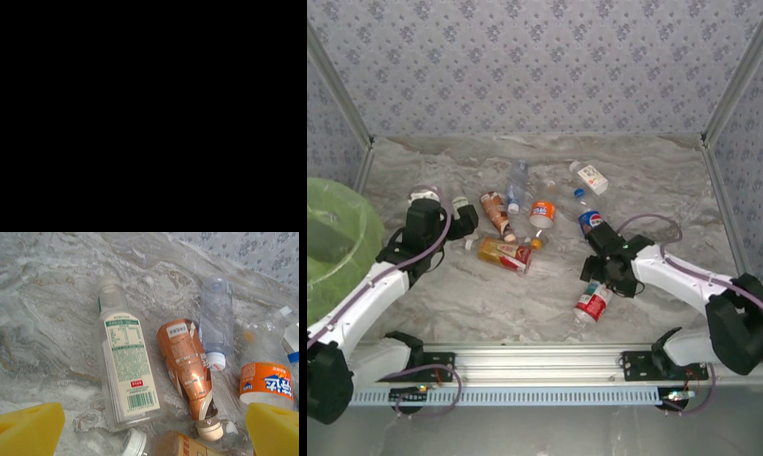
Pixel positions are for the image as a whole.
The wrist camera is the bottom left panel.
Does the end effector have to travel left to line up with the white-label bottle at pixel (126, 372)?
yes
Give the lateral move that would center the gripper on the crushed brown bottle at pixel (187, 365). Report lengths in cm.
right: 4.2 centimeters
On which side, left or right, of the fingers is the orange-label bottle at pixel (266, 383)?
right
